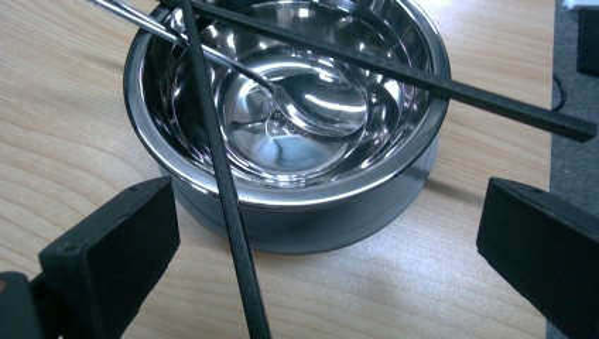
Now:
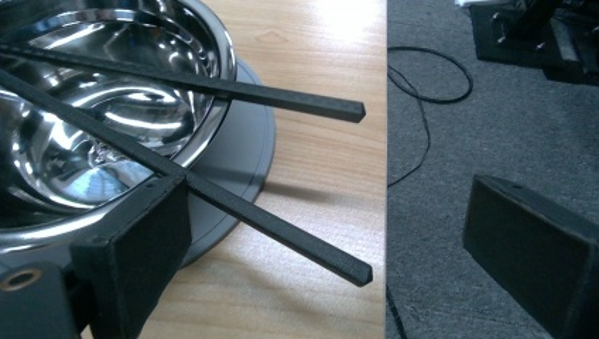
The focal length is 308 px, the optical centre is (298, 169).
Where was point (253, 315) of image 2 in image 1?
[415, 302]
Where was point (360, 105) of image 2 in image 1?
[593, 127]
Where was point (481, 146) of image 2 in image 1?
[561, 168]
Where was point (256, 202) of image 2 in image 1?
[418, 196]
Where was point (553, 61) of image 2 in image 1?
out of view
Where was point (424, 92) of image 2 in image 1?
hidden
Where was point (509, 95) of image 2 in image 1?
out of view
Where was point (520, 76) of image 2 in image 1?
out of view
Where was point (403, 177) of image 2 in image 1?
hidden
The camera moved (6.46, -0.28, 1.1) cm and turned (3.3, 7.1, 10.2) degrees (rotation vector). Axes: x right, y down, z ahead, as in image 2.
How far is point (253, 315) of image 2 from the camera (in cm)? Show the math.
Match in image 1: (415, 302)
Lens distortion: small
Without the rotation = (415, 302) rotated by (-3.3, -7.1, -10.2) degrees = (398, 298)
Disparity in x = 398 - 253 = 145 px
Pixels from centre = 398 - 298 = 100 px
Depth = (focal length * move right - pixels from centre * move ahead) / disparity = (308 * 6.46 - 100 * 1.1) / 145 = (1989.68 - 110) / 145 = 1879.68 / 145 = 13.0 cm
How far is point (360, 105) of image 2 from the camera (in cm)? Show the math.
Match in image 1: (593, 127)
Lens distortion: small
Without the rotation = (593, 127) rotated by (-3.3, -7.1, -10.2) degrees = (516, 105)
Disparity in x = 516 - 360 = 156 px
Pixels from centre = 516 - 298 = 218 px
Depth = (focal length * move right - pixels from centre * move ahead) / disparity = (308 * 6.46 - 218 * 1.1) / 156 = (1989.68 - 239.8) / 156 = 1749.88 / 156 = 11.2 cm
